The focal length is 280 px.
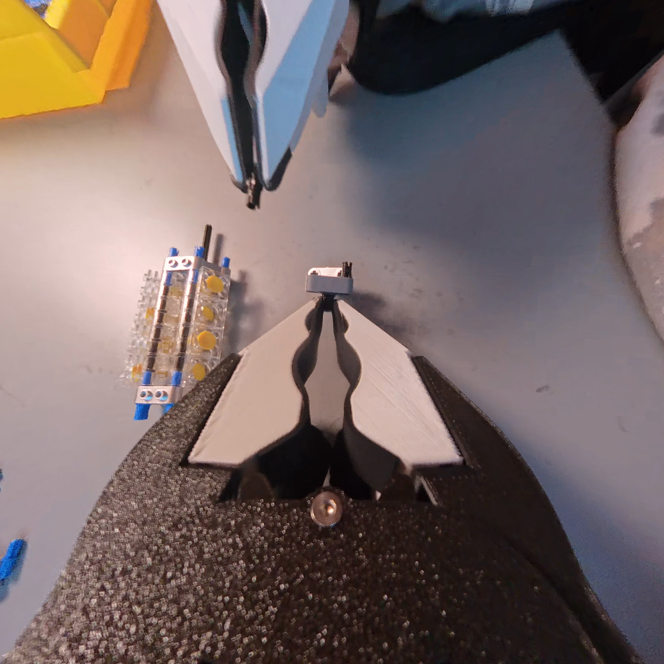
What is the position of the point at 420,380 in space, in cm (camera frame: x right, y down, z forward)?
(2.7, 1.5, 8.7)

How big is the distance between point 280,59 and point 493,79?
195 millimetres

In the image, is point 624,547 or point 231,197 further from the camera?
point 231,197

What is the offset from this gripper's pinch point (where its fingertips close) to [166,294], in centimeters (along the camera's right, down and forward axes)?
(-9.2, -0.6, 0.2)

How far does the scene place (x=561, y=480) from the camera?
0.409ft

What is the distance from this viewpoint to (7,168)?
9.50 inches

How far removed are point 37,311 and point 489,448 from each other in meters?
0.28

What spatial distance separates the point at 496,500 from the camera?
0.06m

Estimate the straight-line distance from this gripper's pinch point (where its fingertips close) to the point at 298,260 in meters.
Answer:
0.04

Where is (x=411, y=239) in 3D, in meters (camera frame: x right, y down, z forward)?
(0.049, -0.057, 0.170)

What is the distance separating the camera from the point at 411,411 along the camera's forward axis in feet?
0.25

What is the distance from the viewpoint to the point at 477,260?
0.16 meters

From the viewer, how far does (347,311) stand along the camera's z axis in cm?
12.3

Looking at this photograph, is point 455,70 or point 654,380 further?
point 455,70

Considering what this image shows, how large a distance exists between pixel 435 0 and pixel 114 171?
0.835ft

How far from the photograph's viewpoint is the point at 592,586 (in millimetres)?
113

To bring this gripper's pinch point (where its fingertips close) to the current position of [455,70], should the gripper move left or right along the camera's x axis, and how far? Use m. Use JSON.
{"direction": "right", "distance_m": 0.086}

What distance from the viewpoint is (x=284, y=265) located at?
0.582 feet

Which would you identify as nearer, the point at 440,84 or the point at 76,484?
the point at 76,484

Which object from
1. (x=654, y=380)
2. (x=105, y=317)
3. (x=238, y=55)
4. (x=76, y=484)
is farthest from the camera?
(x=105, y=317)

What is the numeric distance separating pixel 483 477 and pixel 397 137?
0.21 meters

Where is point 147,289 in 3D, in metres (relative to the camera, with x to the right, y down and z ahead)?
(-0.103, -0.024, 0.156)

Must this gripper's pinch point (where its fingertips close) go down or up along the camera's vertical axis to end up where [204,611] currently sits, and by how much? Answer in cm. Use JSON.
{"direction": "down", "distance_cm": 5.5}

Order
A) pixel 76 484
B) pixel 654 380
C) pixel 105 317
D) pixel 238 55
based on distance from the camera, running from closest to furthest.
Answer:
pixel 238 55, pixel 654 380, pixel 76 484, pixel 105 317

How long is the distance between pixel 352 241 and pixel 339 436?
4.55 inches

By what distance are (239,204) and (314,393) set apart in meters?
0.14

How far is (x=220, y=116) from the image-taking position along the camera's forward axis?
0.307ft
